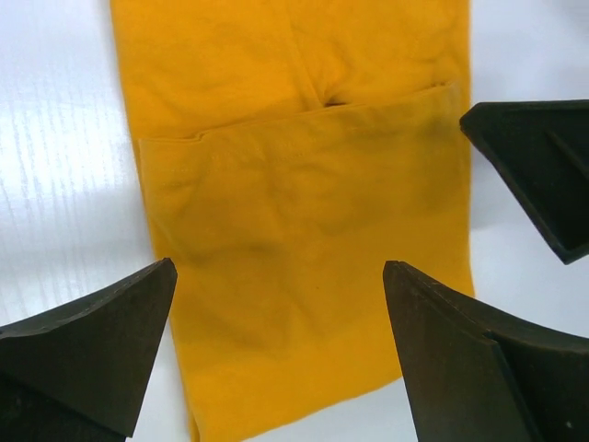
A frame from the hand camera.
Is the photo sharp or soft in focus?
The photo looks somewhat soft, with little fine detail visible in the fabric.

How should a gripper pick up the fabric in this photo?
Pinch it gently at an edge or fold and lift slowly so it doesn't bunch up or slip.

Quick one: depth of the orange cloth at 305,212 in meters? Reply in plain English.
About 0.215 m from the camera.

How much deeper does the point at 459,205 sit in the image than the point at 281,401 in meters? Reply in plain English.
About 0.036 m further away.

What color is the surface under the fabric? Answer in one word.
White

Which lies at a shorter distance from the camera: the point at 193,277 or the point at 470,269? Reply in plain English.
The closer one is the point at 193,277.

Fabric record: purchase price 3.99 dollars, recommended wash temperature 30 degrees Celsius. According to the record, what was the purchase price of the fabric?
The purchase price of the fabric was 3.99 dollars.

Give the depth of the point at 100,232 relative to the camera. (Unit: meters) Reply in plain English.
About 0.189 m from the camera.

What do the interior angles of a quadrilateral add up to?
360 degrees

